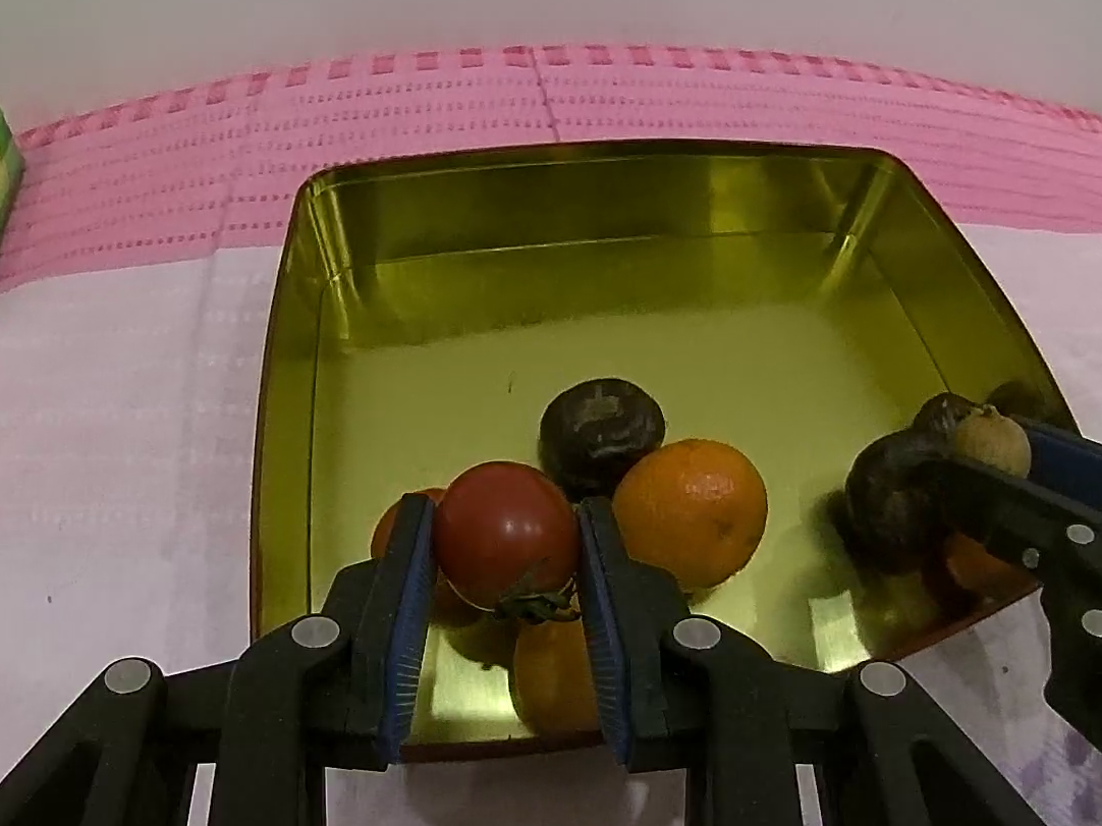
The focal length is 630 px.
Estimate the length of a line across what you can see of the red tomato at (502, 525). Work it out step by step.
Actual size ≈ 2.5 cm
Edge pixels: (484, 463), (522, 595)
Apparent size = sqrt((522 - 484)^2 + (595 - 463)^2) = 137 px
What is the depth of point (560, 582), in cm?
10.6
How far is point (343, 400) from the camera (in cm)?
20.3
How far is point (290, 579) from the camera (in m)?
0.14
